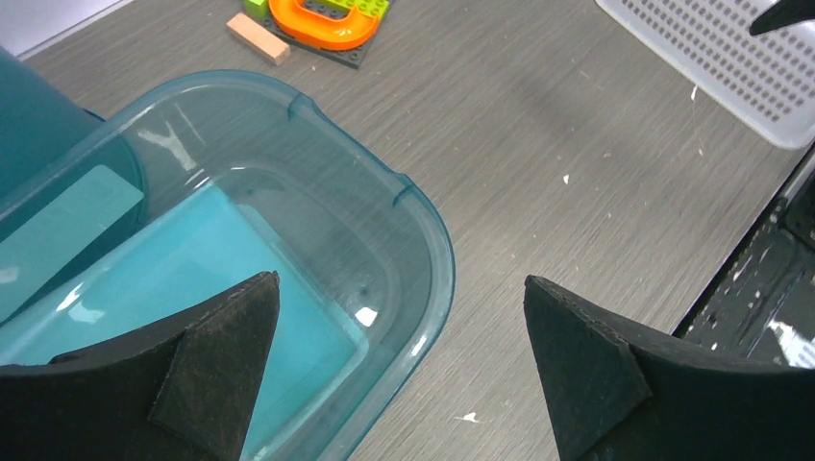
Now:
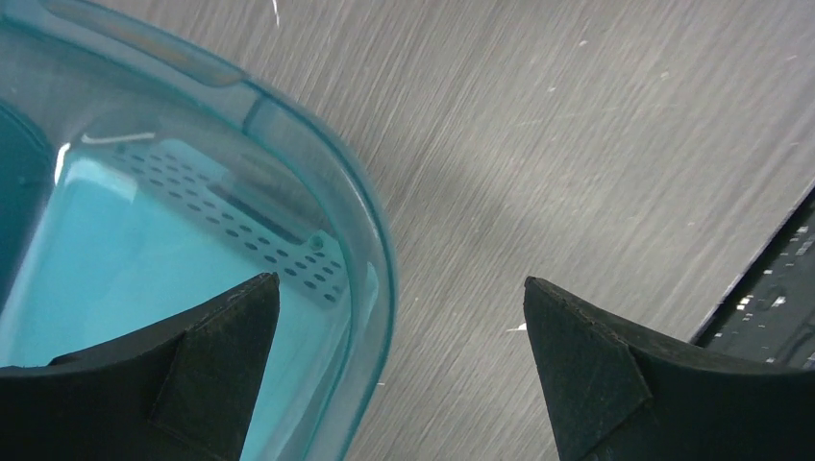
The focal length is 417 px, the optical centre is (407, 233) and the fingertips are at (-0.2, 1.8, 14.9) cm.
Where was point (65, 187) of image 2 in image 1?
[193, 198]
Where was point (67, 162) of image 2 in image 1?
[204, 184]
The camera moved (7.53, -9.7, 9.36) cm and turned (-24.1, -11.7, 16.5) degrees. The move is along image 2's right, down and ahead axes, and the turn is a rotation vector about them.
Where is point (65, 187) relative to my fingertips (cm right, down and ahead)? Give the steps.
Same point in image 1: (193, 198)
Lens distortion: small
Without the rotation = (193, 198) rotated by (24.1, 11.7, -16.5) degrees = (250, 72)
Parallax in x = 250 − 65 = 185 px
Pixels from centre = 250 − 407 = -157 px
Depth = (focal length × move right − pixels from centre × move ahead) ÷ parallax = (417 × 7.53 − (-157) × 9.36) ÷ 185 = (3140.01 − (-1469.52)) ÷ 185 = 4609.53 ÷ 185 = 24.9 cm
Right of the camera ≈ -20.7 cm
Down from the camera ≈ -2.8 cm
From the fingertips = (right, down, depth) − fingertips = (-20.7, -2.8, 24.9) − (-0.2, 1.8, 14.9) = (-20.5, -4.6, 10.0) cm
Is that point where the fingertips would close? no
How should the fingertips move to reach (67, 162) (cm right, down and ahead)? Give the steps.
Same point in image 1: (204, 184)
Lens distortion: small
Without the rotation = (204, 184) rotated by (24.1, 11.7, -16.5) degrees = (253, 54)
Parallax in x = 253 − 67 = 186 px
Pixels from centre = 253 − 407 = -154 px
Depth = (focal length × move right − pixels from centre × move ahead) ÷ parallax = (417 × 7.53 − (-154) × 9.36) ÷ 186 = (3140.01 − (-1441.44)) ÷ 186 = 4581.45 ÷ 186 = 24.6 cm
Right of the camera ≈ -20.3 cm
Down from the camera ≈ -4.2 cm
From the fingertips = (right, down, depth) − fingertips = (-20.3, -4.2, 24.6) − (-0.2, 1.8, 14.9) = (-20.1, -6.0, 9.7) cm
Is that point where the fingertips would close? no
